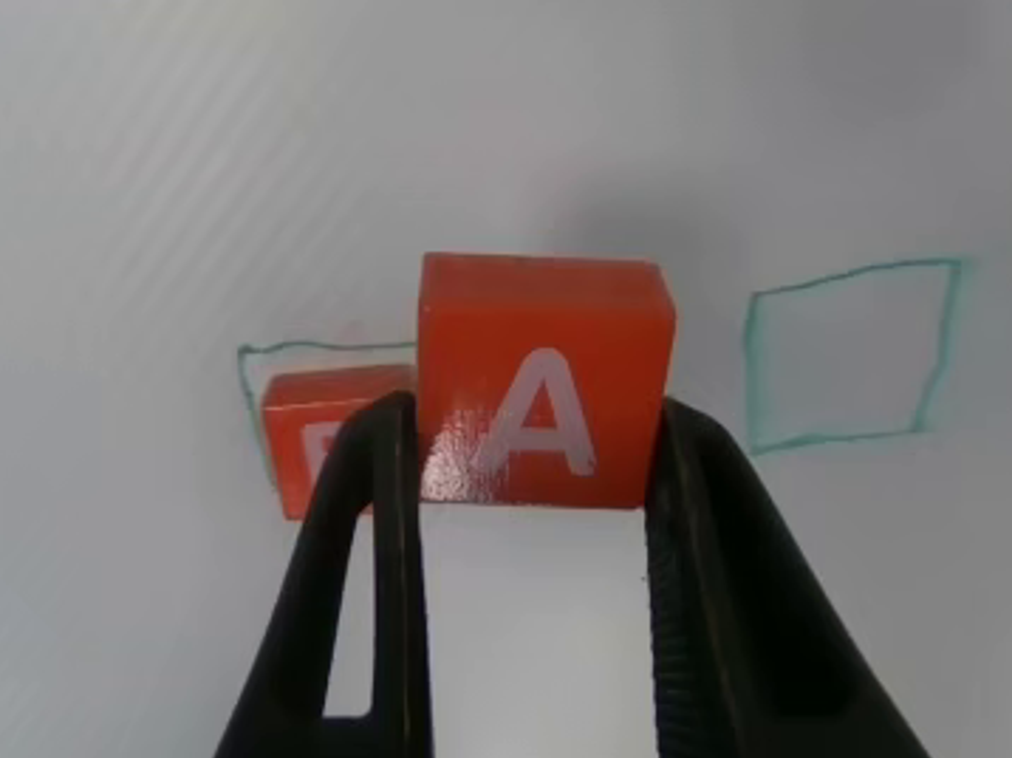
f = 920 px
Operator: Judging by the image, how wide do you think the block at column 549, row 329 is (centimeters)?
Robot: About 3.0 cm, judging by the image.
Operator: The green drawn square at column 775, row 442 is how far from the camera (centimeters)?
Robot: 20.7 cm.
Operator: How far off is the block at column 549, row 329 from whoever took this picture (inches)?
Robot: I'd say 4.3 in.
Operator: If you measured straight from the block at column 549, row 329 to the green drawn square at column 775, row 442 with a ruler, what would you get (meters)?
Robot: Close to 0.117 m.
